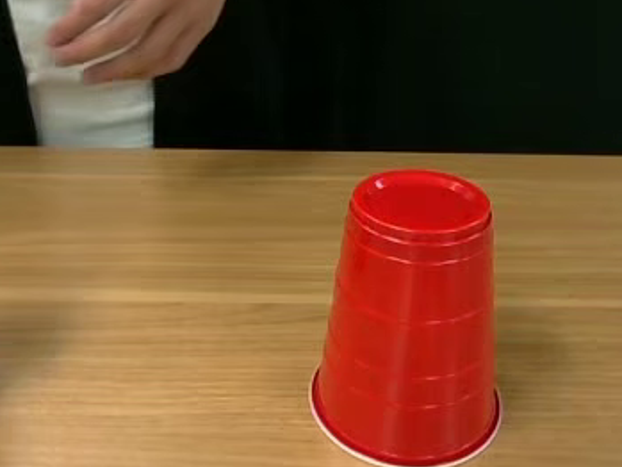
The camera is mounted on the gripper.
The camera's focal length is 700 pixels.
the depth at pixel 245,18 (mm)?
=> About 642 millimetres.
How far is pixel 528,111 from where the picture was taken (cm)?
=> Looks like 88.1 centimetres.
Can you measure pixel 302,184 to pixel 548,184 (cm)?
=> Somewhere around 20.6 centimetres.
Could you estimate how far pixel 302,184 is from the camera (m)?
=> Approximately 0.580 metres.
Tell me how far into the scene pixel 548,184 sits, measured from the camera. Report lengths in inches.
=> 22.9 inches, roughly.
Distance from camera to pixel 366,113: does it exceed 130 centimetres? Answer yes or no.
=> no
